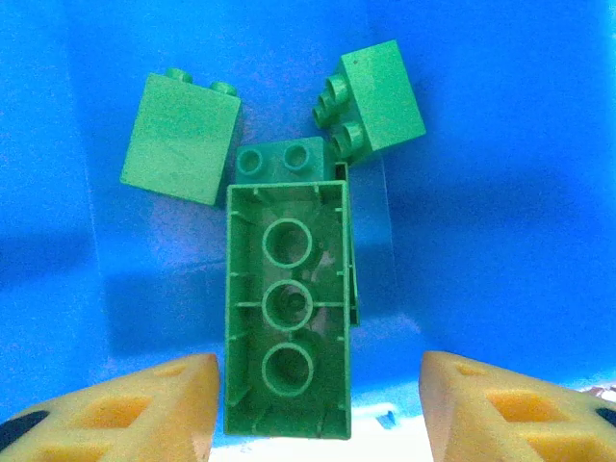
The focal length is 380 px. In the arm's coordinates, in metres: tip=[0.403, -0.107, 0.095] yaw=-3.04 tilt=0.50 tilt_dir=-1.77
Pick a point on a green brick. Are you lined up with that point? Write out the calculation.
Green brick: at (287, 375)
Going straight down, the gripper lands at: (315, 367)
Offset right in the picture ≈ -0.007 m
Offset up in the picture ≈ -0.003 m
Picture right, in the arm's axes = (cos(yaw), sin(yaw)) = (cos(-3.04), sin(-3.04)) = (-0.995, -0.101)
Picture up, in the arm's axes = (-sin(yaw), cos(yaw)) = (0.101, -0.995)
Move = offset right × picture right + offset up × picture up = -0.007 × (-0.995, -0.101) + (-0.003) × (0.101, -0.995) = (0.007, 0.004) m
Goal = tip + move = (0.403, -0.107) + (0.007, 0.004) = (0.410, -0.103) m
Distance to move = √(0.007² + 0.004²) = 0.008 m
Lined up (within 0.02 m)? 0.008 < 0.02, so yes
